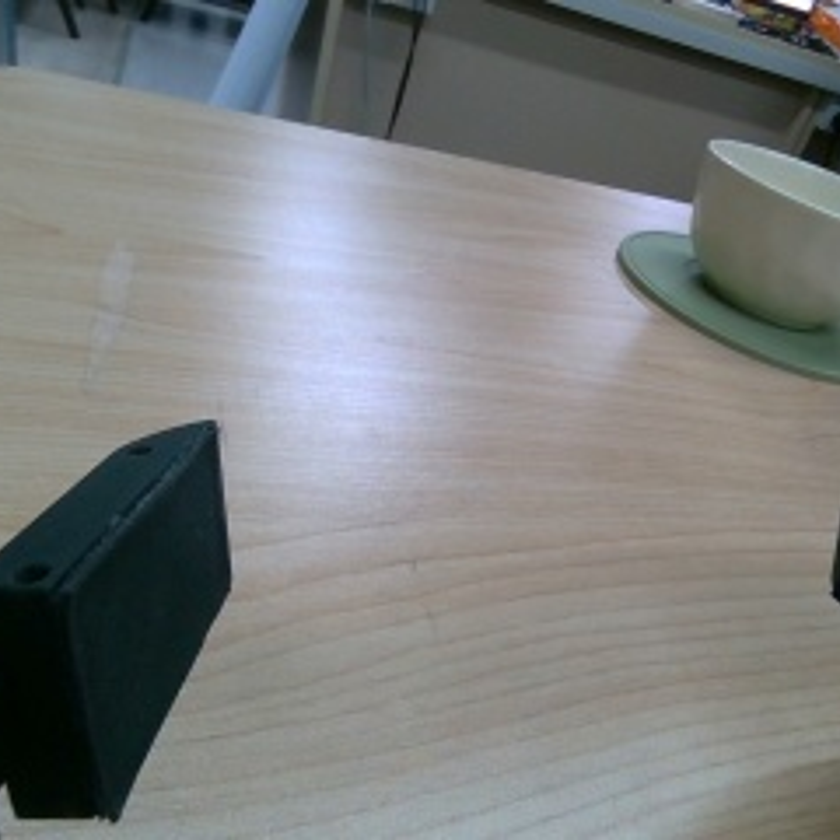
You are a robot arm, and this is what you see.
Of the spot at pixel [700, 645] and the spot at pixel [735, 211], the spot at pixel [700, 645] is lower.
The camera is 0.132 m above the table.
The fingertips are 0.069 m off the table.
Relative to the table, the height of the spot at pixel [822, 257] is 0.050 m.
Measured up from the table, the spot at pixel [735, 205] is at 0.055 m.
